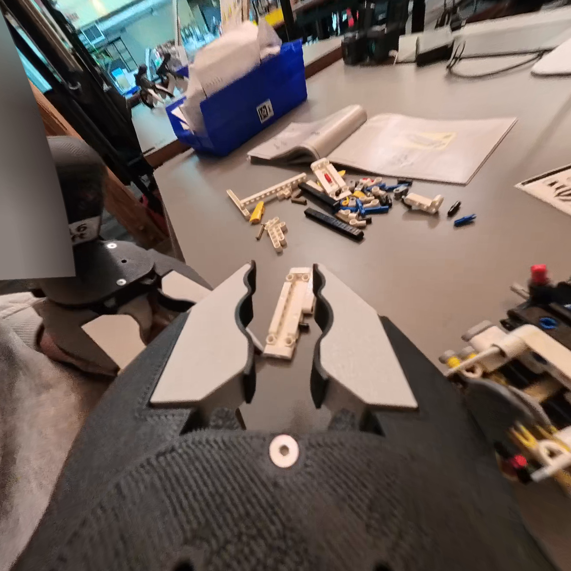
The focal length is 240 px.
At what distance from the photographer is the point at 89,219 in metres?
0.165

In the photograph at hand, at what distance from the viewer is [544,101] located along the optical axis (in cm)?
27.3

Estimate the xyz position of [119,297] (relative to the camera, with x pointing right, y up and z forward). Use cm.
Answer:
(-12.3, -0.9, 17.8)

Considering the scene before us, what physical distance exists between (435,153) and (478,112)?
0.098m

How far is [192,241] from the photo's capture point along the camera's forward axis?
346mm

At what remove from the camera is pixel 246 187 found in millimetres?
400

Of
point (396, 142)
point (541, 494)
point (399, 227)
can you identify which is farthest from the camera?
point (396, 142)

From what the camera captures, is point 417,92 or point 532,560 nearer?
point 532,560

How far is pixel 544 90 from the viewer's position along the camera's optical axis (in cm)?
28.7

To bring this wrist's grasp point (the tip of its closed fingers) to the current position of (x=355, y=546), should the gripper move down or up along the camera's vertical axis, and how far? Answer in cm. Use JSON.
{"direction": "down", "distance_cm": 5.6}

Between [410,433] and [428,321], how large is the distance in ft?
0.433

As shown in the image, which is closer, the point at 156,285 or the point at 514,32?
the point at 156,285

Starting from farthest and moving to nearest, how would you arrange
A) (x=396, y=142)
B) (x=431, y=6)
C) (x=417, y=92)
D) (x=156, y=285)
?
(x=431, y=6), (x=417, y=92), (x=396, y=142), (x=156, y=285)

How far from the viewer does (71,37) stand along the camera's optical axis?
1.056 m

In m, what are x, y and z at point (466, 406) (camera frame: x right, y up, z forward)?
(0.047, -0.032, 0.062)

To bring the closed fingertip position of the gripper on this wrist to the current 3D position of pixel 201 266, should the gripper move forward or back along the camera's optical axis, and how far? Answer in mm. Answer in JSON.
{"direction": "forward", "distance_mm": 149}

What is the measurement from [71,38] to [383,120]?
5.079 feet

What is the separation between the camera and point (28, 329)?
202 mm

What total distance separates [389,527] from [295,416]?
12.7 centimetres

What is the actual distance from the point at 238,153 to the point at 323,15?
8.719 feet

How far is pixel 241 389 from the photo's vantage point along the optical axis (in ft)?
0.233

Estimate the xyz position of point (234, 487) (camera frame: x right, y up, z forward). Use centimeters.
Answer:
(-1.0, -3.8, 4.5)

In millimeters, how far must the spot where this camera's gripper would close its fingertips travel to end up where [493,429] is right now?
118

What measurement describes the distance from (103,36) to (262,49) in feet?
21.540

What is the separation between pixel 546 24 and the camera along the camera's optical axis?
39.3 cm

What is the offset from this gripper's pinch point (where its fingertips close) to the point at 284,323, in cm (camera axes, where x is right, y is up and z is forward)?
(-0.1, -4.7, 5.0)

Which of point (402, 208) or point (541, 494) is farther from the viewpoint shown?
point (402, 208)
